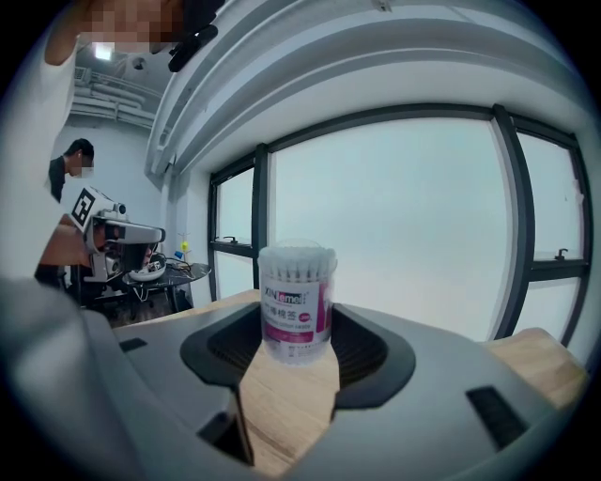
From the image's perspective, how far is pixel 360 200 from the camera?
2.506ft

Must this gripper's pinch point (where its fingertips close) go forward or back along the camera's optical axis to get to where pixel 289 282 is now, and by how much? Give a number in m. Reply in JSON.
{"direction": "back", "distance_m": 0.037}

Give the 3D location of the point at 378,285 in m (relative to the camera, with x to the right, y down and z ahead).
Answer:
(0.454, 0.275, 0.707)

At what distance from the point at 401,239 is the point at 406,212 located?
5.52 inches

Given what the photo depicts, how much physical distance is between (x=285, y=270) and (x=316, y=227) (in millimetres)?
864

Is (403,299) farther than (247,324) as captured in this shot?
Yes

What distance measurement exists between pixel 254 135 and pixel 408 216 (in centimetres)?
116.7

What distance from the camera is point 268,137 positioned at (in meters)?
0.967

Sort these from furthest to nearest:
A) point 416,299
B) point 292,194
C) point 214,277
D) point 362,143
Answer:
point 214,277, point 292,194, point 362,143, point 416,299

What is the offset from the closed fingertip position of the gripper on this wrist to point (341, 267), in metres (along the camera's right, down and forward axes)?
(0.272, 0.137, 0.725)

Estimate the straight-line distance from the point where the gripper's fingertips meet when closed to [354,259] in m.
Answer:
0.764

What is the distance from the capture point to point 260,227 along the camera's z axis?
1.083 meters

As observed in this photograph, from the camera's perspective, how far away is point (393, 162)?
2.117ft

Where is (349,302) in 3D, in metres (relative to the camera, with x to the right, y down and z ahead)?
(0.320, 0.408, 0.799)

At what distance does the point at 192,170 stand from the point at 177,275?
4.010 ft

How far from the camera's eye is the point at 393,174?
652 mm

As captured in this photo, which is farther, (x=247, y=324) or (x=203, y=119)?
(x=203, y=119)

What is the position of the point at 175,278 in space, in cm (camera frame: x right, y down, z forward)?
(-91.0, 31.5, 82.9)

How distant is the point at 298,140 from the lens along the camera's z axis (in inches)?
37.24

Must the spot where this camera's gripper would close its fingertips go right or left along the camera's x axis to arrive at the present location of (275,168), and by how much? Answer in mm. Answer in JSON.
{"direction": "left", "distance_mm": 181}

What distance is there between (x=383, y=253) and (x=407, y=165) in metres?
0.499

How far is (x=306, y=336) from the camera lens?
0.073 metres

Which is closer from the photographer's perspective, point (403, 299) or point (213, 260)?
point (403, 299)

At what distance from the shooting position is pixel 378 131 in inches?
26.45

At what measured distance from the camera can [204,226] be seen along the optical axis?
155.1 cm

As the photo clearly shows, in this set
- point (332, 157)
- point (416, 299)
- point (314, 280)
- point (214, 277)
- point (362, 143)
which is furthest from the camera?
point (214, 277)

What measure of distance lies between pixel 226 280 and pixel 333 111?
72.29 inches
